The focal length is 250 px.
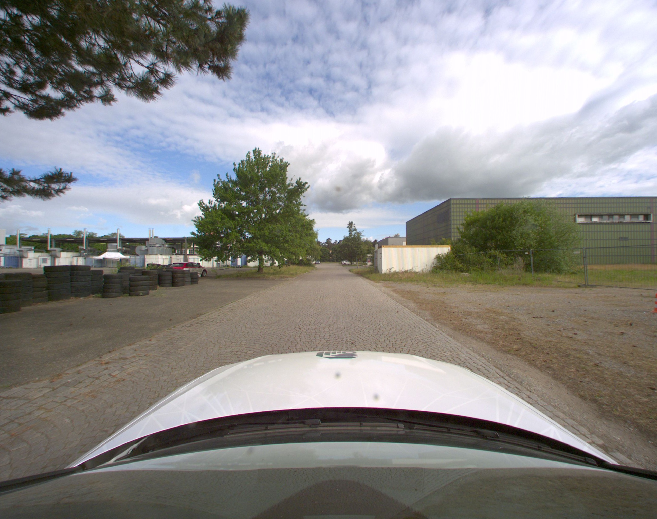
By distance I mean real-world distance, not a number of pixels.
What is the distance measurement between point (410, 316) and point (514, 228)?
1920cm

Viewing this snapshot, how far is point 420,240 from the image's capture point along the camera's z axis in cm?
4900

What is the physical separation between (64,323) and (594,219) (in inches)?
2135

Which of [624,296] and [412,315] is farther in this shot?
[624,296]

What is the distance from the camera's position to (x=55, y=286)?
30.1ft

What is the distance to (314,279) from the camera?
2191cm

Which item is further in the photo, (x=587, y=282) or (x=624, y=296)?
(x=587, y=282)

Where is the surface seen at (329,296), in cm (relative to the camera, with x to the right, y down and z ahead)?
(-18, 165, 1060)

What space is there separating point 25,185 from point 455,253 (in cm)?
2506

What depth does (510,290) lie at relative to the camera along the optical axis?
1192 centimetres

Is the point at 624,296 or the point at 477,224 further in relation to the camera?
the point at 477,224

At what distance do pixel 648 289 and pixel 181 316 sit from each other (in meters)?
17.6

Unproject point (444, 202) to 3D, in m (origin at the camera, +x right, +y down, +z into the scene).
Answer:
(17.34, -8.55, 38.31)

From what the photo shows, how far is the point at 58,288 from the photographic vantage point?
9.22 meters

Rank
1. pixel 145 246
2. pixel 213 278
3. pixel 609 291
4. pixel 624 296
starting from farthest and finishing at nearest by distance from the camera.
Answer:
1. pixel 145 246
2. pixel 213 278
3. pixel 609 291
4. pixel 624 296

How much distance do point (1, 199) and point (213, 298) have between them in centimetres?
642

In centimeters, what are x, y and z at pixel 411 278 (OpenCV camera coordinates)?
(559, 146, 1756)

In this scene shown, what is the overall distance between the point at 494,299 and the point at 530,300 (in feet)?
3.64

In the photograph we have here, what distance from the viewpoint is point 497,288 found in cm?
1247

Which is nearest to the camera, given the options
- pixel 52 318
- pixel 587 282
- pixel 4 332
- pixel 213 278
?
pixel 4 332

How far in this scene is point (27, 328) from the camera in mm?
5647

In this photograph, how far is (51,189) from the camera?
5021 mm

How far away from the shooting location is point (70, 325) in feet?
19.4
